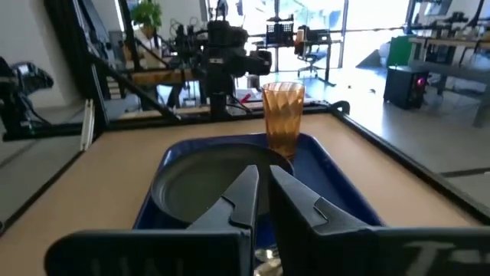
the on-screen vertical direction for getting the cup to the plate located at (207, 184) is down
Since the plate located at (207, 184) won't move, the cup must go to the left in the image to meet it.
